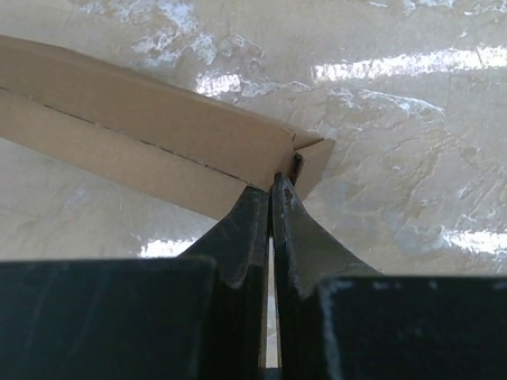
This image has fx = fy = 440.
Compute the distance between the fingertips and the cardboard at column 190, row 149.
Around 3.0cm to the cardboard.

